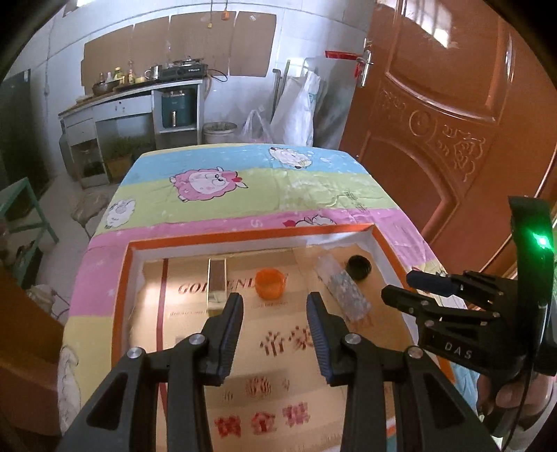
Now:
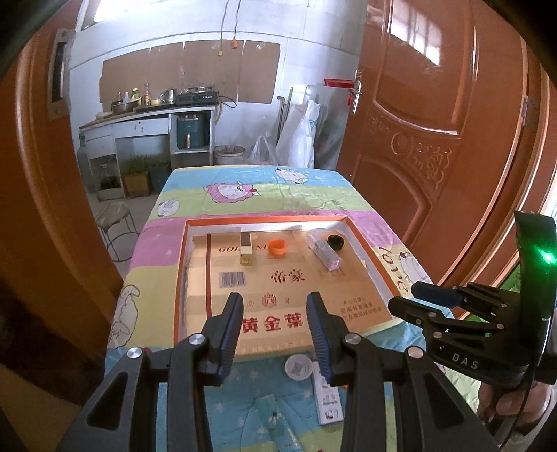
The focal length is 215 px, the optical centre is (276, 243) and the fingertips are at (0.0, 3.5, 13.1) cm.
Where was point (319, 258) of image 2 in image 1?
[335, 299]
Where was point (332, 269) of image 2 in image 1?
[356, 320]
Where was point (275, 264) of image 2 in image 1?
[267, 317]
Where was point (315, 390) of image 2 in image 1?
out of view
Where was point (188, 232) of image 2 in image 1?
[133, 260]
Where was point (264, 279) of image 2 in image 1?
[248, 348]
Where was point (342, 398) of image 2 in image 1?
out of view
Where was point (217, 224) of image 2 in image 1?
[175, 245]
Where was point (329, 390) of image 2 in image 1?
out of view
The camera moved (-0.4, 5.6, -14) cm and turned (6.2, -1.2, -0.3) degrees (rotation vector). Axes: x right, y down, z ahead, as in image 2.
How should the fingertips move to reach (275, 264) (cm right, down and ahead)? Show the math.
In image 1: (267, 317)
Lens distortion: small
With the camera's turn undone = (267, 317) rotated by (-6.2, 1.2, 0.3) degrees = (271, 344)
Disparity in y = 344 - 264 = 80 px
Pixels from centre = 344 - 243 = 101 px
Depth = (focal length * move down - pixels from centre * move ahead) / disparity = (215 * 5.6 - 101 * (-14)) / 80 = (1204 - (-1414)) / 80 = 2618 / 80 = 32.7 cm
Right of the camera = (x - centre x) * depth / focal length = (275 - 276) * 32.7 / 215 = -0.2 cm
Down from the camera = (y - centre y) * depth / focal length = (264 - 243) * 32.7 / 215 = 3.2 cm
From the fingertips = (right, down, depth) - fingertips = (-0.2, 3.2, 32.7) - (0.0, 3.5, 13.1) = (-0.2, -0.3, 19.6) cm
If I closed now, would that point be between the fingertips? no
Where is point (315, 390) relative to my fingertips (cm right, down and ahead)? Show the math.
In image 1: out of view, so can't triangulate
Depth: about 18.6 cm
Right of the camera: about 4.1 cm
Down from the camera: about 15.8 cm
From the fingertips = (right, down, depth) - fingertips = (4.1, 15.8, 18.6) - (0.0, 3.5, 13.1) = (4.1, 12.3, 5.5) cm
If I closed now, would that point be between the fingertips? no
